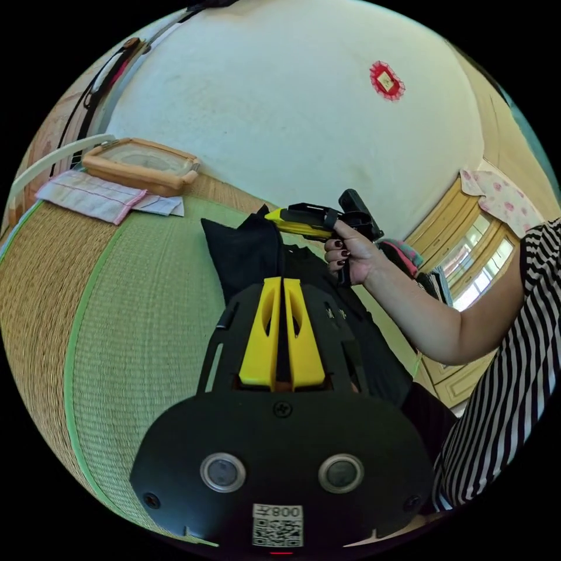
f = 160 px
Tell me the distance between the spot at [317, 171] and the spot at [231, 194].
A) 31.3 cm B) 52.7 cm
B
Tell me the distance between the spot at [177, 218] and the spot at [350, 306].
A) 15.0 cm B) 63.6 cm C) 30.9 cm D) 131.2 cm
B
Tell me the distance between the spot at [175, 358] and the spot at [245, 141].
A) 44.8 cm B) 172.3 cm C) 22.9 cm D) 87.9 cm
D
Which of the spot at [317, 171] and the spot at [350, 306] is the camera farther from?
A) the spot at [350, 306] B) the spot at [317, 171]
B
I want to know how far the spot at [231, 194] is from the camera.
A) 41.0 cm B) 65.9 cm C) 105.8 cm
B
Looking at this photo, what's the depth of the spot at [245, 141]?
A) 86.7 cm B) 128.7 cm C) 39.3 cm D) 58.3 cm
D
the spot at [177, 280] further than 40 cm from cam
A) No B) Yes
A
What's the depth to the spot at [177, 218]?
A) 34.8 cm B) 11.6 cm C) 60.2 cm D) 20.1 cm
A
